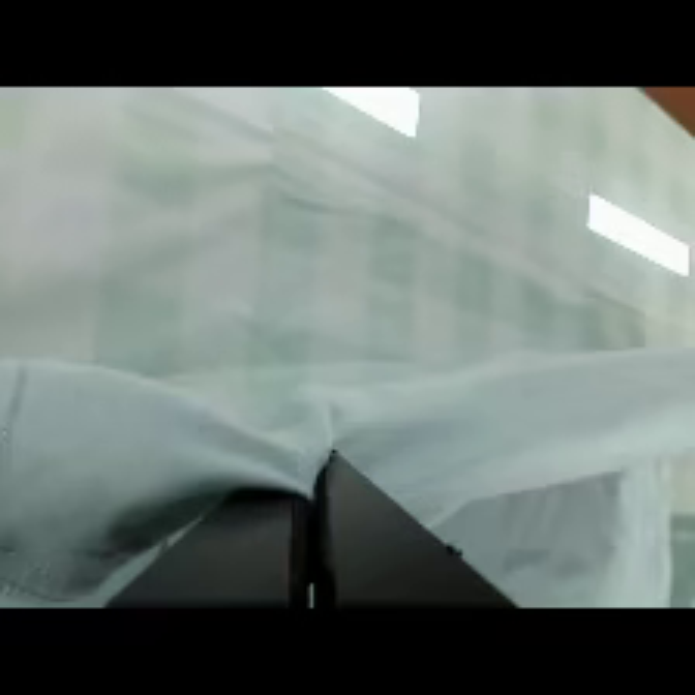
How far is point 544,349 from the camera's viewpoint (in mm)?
537

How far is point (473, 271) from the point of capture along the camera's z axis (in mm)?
487

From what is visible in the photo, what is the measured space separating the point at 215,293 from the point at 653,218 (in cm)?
46.4

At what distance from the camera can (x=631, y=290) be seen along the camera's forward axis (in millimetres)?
625

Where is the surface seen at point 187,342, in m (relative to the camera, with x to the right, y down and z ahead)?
(-0.062, -0.008, 0.342)

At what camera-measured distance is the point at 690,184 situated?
0.709 meters

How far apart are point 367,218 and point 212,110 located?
111 millimetres

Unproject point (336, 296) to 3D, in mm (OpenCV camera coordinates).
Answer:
(7, -34, 406)

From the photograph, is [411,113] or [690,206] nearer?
[411,113]

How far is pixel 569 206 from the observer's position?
565 mm

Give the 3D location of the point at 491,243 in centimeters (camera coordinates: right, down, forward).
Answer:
(11.3, -7.8, 50.2)

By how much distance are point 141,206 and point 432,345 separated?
0.202 meters

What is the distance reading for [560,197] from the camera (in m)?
0.557

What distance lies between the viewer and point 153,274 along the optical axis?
13.11 inches

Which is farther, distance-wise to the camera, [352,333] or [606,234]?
[606,234]

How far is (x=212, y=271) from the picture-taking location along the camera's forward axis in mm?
354

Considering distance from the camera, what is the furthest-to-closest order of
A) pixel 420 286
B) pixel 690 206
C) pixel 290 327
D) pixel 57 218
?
pixel 690 206
pixel 420 286
pixel 290 327
pixel 57 218

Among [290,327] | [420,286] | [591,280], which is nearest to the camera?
[290,327]

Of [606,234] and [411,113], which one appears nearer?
[411,113]

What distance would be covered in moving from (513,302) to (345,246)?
15.8cm

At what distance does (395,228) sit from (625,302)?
0.897 feet

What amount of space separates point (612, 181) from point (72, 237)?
0.465m

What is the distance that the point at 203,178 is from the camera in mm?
354
